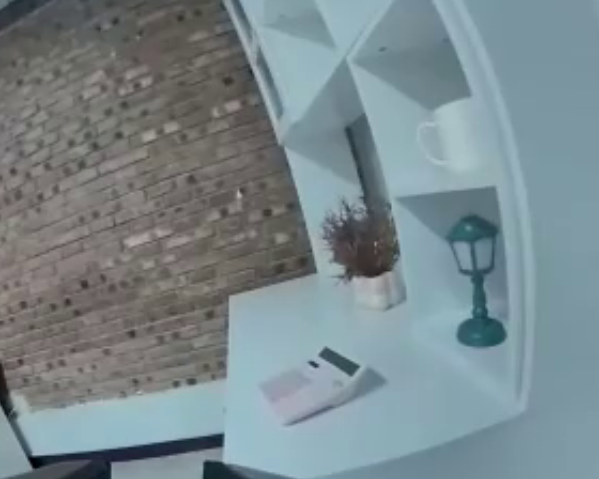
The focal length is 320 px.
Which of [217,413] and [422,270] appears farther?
[217,413]

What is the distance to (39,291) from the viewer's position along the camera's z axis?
3.926ft

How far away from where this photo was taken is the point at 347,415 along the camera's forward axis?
16.08 inches

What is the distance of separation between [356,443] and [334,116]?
0.96 meters

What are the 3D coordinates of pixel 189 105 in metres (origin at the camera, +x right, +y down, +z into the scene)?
(-0.434, -0.596, 1.350)

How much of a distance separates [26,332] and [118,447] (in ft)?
2.65

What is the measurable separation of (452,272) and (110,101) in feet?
4.70

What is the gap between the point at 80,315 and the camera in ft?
4.10

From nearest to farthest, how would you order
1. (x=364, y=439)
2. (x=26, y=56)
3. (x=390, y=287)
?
(x=364, y=439) → (x=390, y=287) → (x=26, y=56)

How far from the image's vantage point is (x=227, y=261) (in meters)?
1.40

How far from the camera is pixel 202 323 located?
4.534ft

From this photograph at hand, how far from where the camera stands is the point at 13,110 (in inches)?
45.38

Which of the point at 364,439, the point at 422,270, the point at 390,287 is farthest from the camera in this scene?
the point at 390,287

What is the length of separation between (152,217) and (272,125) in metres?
0.65

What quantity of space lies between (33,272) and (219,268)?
92.6 centimetres

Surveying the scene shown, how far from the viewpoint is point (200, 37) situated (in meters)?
1.35

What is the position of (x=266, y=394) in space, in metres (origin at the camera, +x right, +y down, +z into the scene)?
(-0.039, 0.235, 0.469)

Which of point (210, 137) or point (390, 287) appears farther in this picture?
point (210, 137)

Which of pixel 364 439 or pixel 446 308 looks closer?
pixel 364 439

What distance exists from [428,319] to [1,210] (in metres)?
1.76

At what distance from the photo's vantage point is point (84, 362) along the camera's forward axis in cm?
125.5

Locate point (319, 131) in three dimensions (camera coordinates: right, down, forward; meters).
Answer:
(0.085, -0.392, 1.252)

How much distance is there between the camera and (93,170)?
1.25 m
